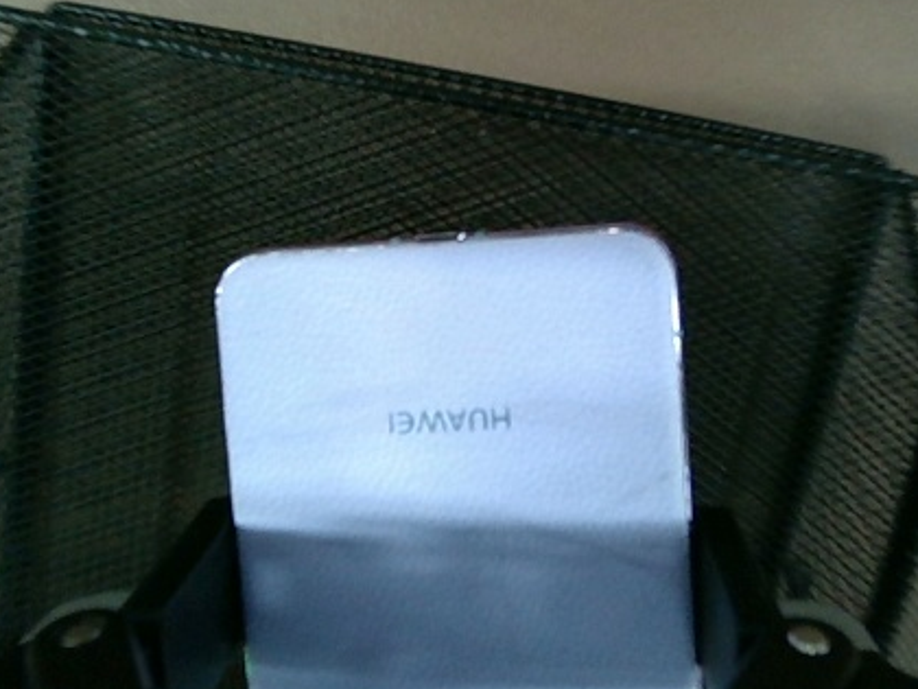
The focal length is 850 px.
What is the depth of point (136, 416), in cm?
25.1
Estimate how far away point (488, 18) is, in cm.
23.5
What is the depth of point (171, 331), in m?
0.247
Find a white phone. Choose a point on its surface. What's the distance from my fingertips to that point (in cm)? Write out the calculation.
Where the fingertips would meet: pixel (478, 534), depth ≈ 16.4 cm
White phone: pixel (453, 410), depth ≈ 13.7 cm
Forward = object depth - fingertip depth = 13.7 - 16.4 = -2.7 cm
Right of the fingertips ≈ -0.2 cm
Down from the fingertips ≈ -3.0 cm
Distance = √(forward² + right² + down²) = √((-2.7)² + (-0.2)² + (-3.0)²) = 4.0 cm
